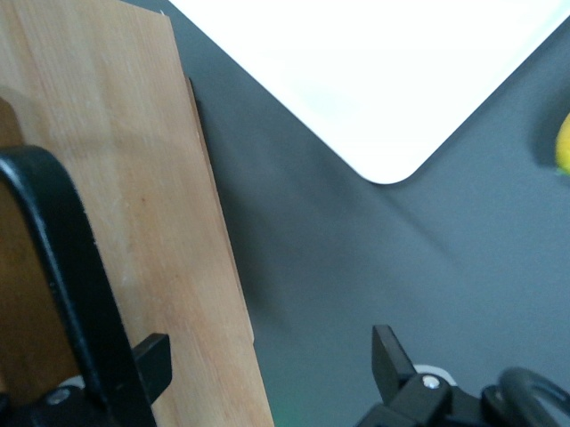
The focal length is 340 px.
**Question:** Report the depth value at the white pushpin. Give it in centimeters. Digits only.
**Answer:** not visible

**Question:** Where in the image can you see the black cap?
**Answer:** no black cap in this image

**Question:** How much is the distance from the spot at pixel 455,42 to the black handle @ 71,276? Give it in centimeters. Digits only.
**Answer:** 29.7

